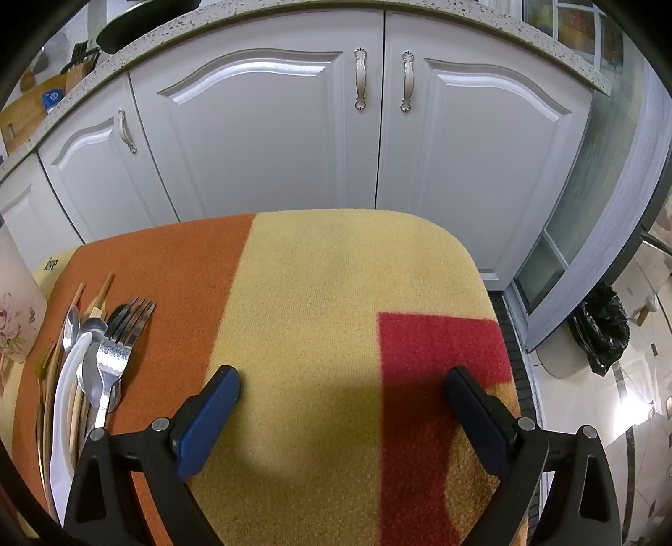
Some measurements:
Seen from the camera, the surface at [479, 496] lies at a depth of 8 cm.
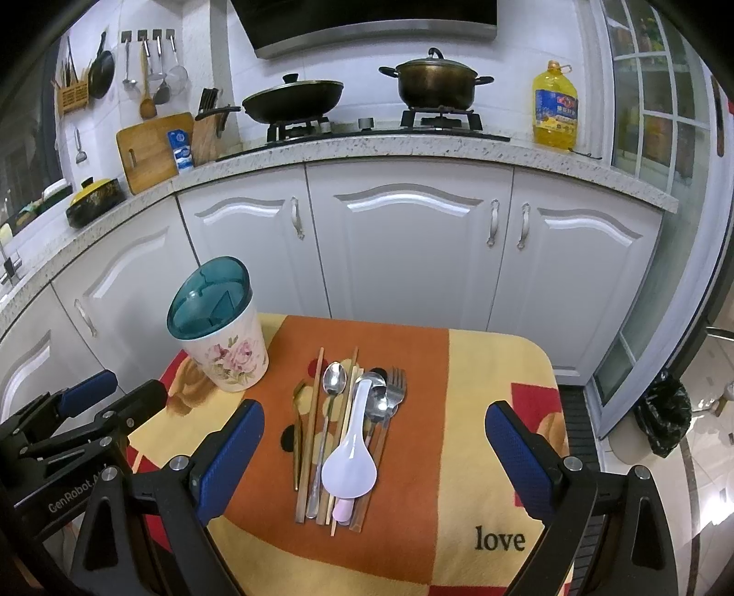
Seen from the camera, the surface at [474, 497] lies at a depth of 23 cm.
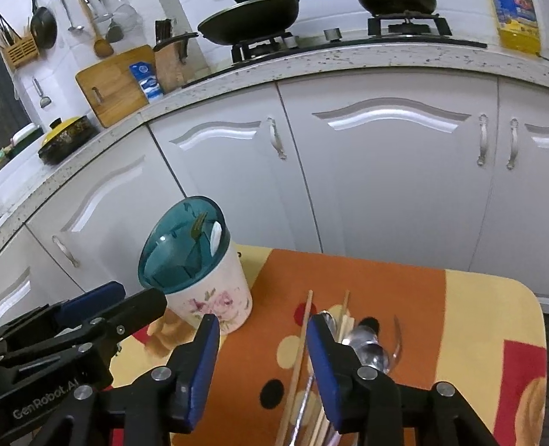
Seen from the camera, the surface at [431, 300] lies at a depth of 28 cm.
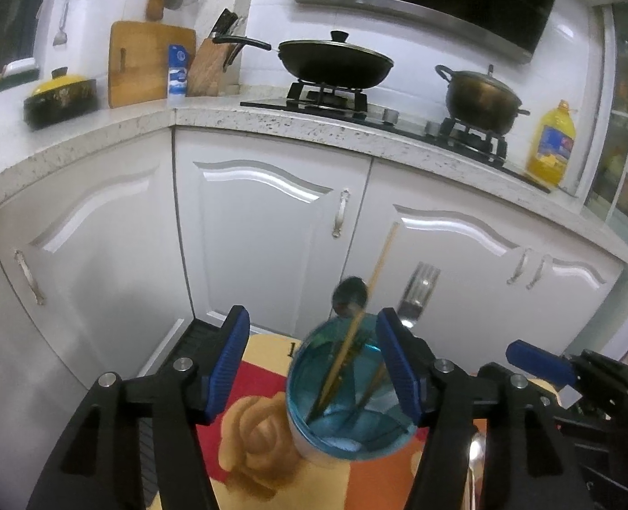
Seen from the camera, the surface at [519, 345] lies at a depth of 14 cm.
